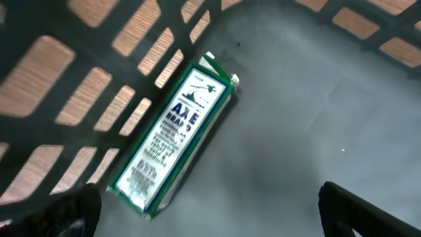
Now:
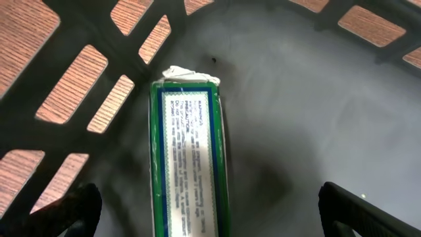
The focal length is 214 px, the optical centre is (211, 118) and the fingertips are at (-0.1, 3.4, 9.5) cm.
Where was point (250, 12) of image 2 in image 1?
[267, 10]
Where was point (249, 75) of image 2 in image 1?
[263, 57]
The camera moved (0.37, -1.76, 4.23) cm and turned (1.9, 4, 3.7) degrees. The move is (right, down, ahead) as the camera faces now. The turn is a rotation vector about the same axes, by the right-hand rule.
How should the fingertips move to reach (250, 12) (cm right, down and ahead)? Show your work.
Same point in image 1: (267, 10)
Lens distortion: small
Corrected for the turn = (267, 10) rotated by (-1.9, -4, -3.7) degrees = (244, 17)
Disparity in x = 244 − 250 = -6 px, too small to triangulate
Depth by eye ≈ 11.0 cm
Right of the camera = (x − centre x) × depth ÷ focal length = (250 − 211) × 11.0 ÷ 214 = 2.0 cm
Down from the camera = (y − centre y) × depth ÷ focal length = (12 − 118) × 11.0 ÷ 214 = -5.4 cm
Offset = (right, down, depth) − fingertips = (2.0, -5.4, 11.0) − (-0.1, 3.4, 9.5) = (2.1, -8.8, 1.5) cm
Is that point where the fingertips would close? no
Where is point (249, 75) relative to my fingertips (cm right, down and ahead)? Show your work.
Same point in image 1: (263, 57)
Lens distortion: small, but the point shifts too little to triangulate reliably
Depth by eye ≈ 11.0 cm
Right of the camera = (x − centre x) × depth ÷ focal length = (249 − 211) × 11.0 ÷ 214 = 2.0 cm
Down from the camera = (y − centre y) × depth ÷ focal length = (75 − 118) × 11.0 ÷ 214 = -2.2 cm
Offset = (right, down, depth) − fingertips = (2.0, -2.2, 11.0) − (-0.1, 3.4, 9.5) = (2.1, -5.6, 1.5) cm
Is that point where the fingertips would close? no
